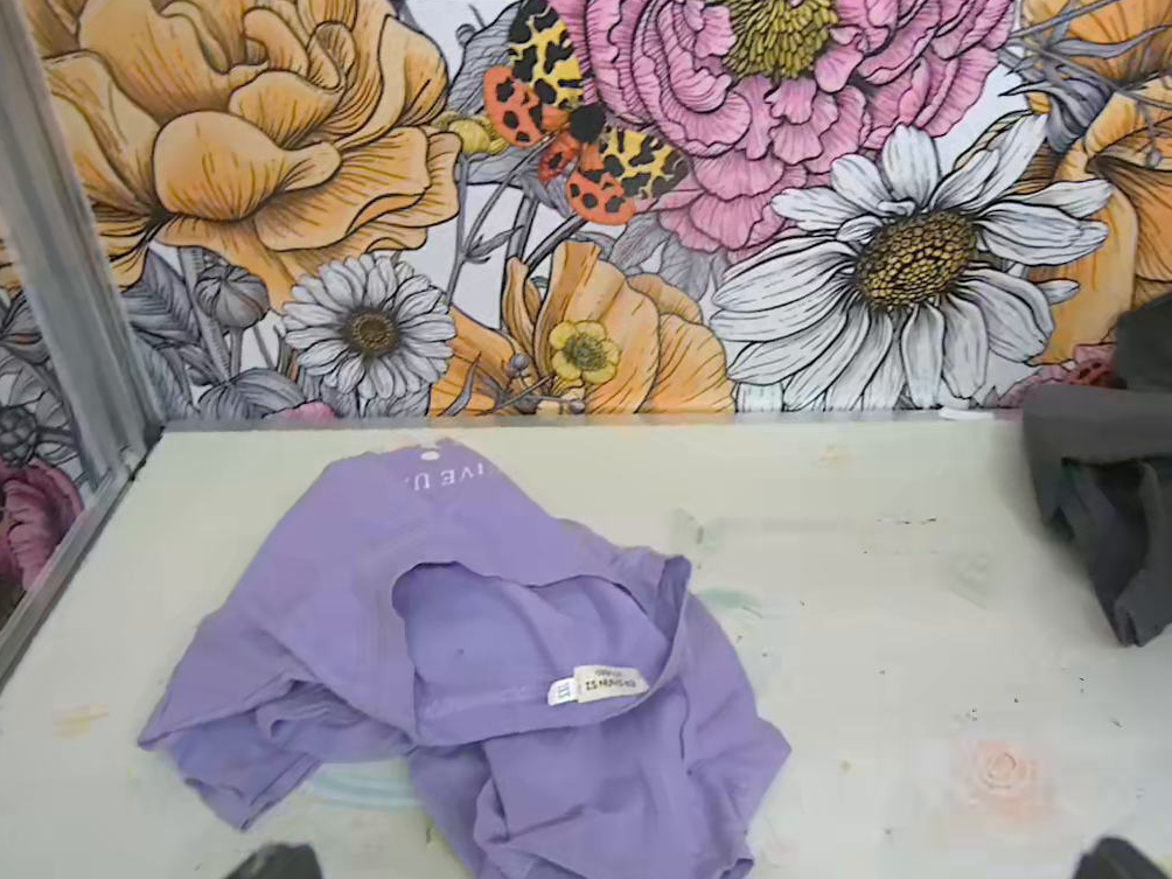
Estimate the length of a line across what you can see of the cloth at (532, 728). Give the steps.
Real span ≈ 28.5 cm
Edge pixels: (240, 580), (745, 837)
Span in the image = √((745 − 240)² + (837 − 580)²) = 567 px
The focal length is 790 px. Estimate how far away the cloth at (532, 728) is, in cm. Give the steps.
Depth = focal length × real span / span in the image = 790 × 28.5 / 567 = 39.7 cm
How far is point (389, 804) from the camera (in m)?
0.394
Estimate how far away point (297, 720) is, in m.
0.391
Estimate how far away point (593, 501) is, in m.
0.582
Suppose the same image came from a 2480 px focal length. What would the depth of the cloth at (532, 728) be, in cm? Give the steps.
Depth = focal length × real span / span in the image = 2480 × 28.5 / 567 = 124.7 cm
